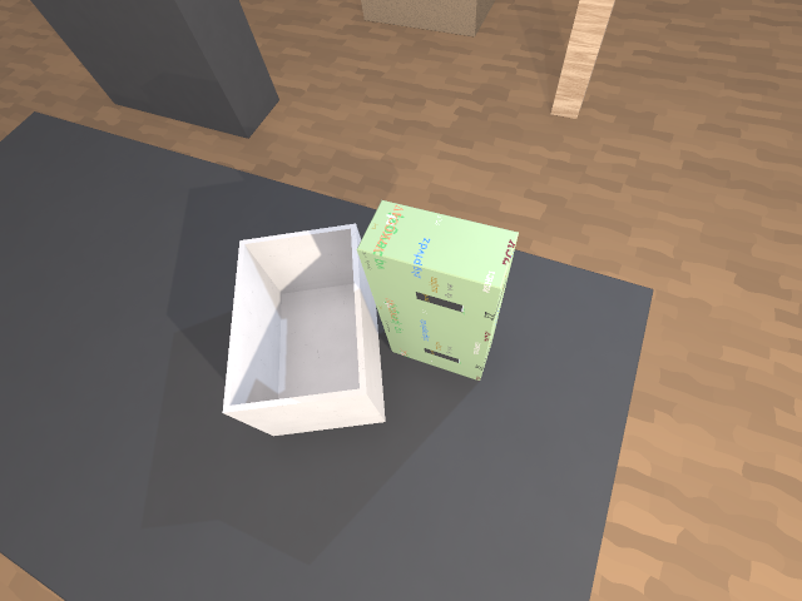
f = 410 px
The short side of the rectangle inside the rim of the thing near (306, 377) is 0.109 m.
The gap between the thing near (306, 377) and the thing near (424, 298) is 0.014 m.
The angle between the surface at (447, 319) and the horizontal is 90 deg.
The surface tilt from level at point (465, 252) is 0 deg.
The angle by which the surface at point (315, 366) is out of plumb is 90 deg.
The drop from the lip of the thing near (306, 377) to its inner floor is 0.106 m.
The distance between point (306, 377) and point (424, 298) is 0.208 m.
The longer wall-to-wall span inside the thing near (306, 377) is 0.164 m.
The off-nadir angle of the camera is 28 deg.
